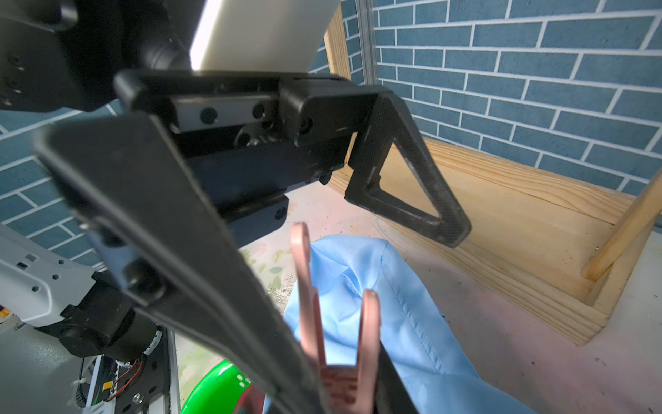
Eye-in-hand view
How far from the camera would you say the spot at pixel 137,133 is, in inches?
2.4
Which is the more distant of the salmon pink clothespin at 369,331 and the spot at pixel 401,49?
spot at pixel 401,49
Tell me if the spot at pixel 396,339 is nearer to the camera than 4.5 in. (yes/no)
no
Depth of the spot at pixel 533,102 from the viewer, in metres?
0.441
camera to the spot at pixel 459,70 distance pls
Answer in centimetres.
51.8
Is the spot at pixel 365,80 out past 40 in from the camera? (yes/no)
no
